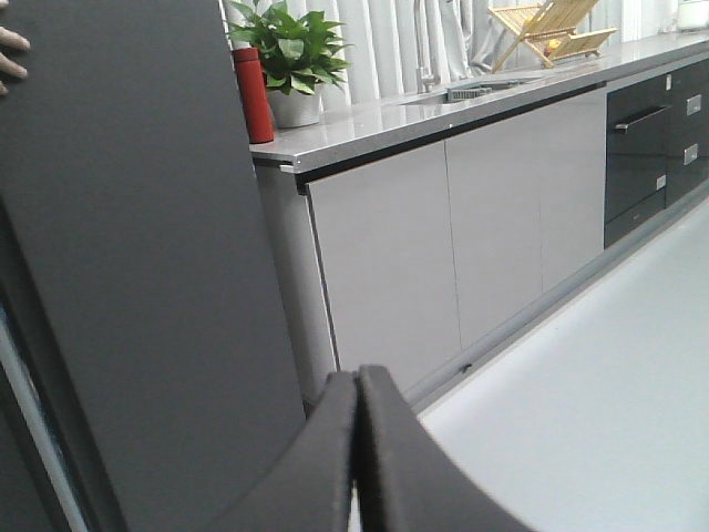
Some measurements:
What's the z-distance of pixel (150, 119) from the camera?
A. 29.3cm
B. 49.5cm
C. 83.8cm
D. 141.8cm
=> C
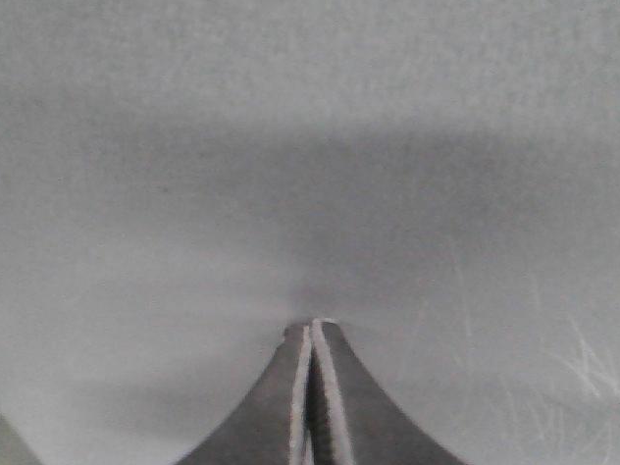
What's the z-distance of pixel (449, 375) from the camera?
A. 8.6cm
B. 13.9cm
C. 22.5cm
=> B
